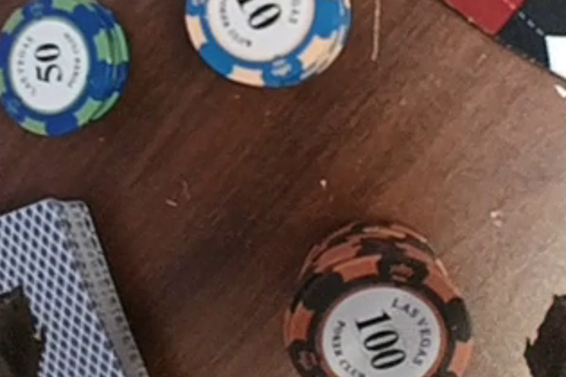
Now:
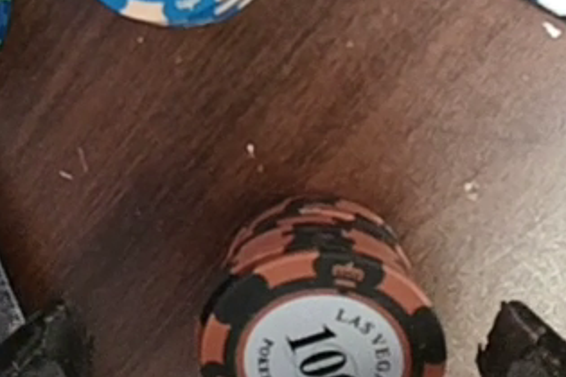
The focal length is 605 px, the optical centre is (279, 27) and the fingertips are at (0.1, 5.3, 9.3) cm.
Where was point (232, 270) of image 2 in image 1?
[315, 270]
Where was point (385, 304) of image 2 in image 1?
[428, 294]
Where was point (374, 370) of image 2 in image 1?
[418, 346]
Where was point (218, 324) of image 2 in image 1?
[304, 310]
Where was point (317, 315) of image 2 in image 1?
[378, 302]
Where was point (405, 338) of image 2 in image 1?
[442, 321]
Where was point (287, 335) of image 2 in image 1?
[355, 318]
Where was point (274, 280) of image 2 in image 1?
[347, 276]
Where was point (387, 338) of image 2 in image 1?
[429, 321]
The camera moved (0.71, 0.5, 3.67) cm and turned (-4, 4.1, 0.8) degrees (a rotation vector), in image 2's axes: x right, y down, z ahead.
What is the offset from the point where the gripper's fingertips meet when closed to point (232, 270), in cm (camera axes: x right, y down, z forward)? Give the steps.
In image 1: (315, 270)
Lens distortion: significant, but it mostly cancels in the depth
Corrected for the turn = (315, 270) rotated by (4, -4.1, -0.8) degrees = (274, 222)
Parallax in y = 222 - 270 = -48 px
Pixels from centre = 222 - 27 = 195 px
Depth = (focal length · move down - pixels from centre · move ahead) / parallax = (605 · 0.5 - 195 · 3.67) / (-48) = (302.5 - 715.65) / (-48) = -413.15 / (-48) = 8.6 cm
Right of the camera ≈ -0.7 cm
Down from the camera ≈ 3.7 cm
From the fingertips = (right, down, depth) - fingertips = (-0.7, 3.7, 8.6) - (0.1, 5.3, 9.3) = (-0.8, -1.6, -0.7) cm
Between the fingers? maybe
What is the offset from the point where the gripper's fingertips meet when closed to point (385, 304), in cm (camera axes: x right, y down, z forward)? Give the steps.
In image 1: (428, 294)
Lens distortion: too large to triangulate
Estimated depth ≈ 8.6 cm
Right of the camera ≈ 1.6 cm
Down from the camera ≈ 4.3 cm
From the fingertips = (right, down, depth) - fingertips = (1.6, 4.3, 8.6) - (0.1, 5.3, 9.3) = (1.5, -1.0, -0.7) cm
Between the fingers? maybe
